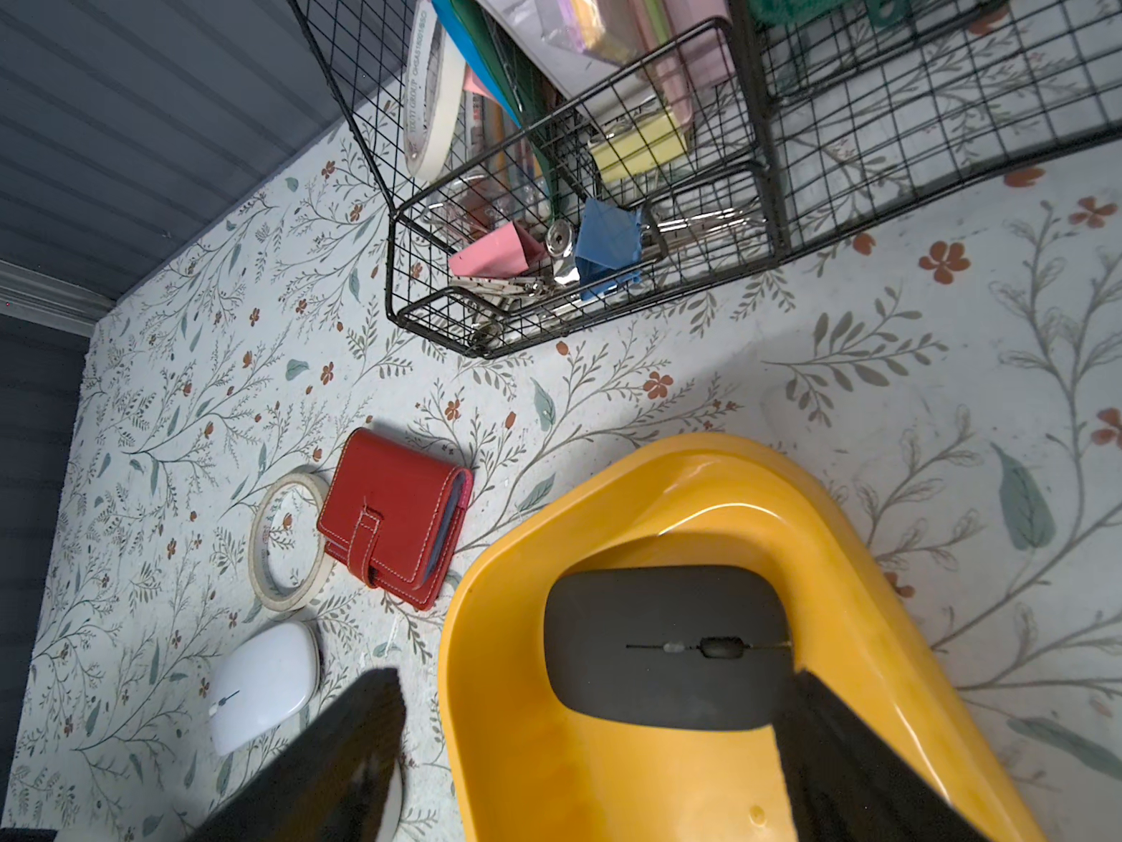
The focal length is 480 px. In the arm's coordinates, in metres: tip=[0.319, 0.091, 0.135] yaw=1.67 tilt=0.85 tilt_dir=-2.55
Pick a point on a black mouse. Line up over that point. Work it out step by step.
Black mouse: at (662, 648)
Where the gripper would land: (723, 629)
Error right in the image ≈ -0.025 m
Error up in the image ≈ -0.008 m
Image right, in the arm's axes = (cos(yaw), sin(yaw)) = (cos(1.67), sin(1.67)) = (-0.099, 0.995)
Image up, in the arm's axes = (-sin(yaw), cos(yaw)) = (-0.995, -0.099)
Move = error right · image right + error up · image up = -0.025 · (-0.099, 0.995) + (-0.008) · (-0.995, -0.099) = (0.010, -0.024) m
Target = tip + move = (0.319, 0.091) + (0.010, -0.024) = (0.329, 0.067) m
Distance to move = √(0.010² + (-0.024)²) = 0.026 m
Lined up before moving (within 0.02 m)? 0.026 ≥ 0.02, so no
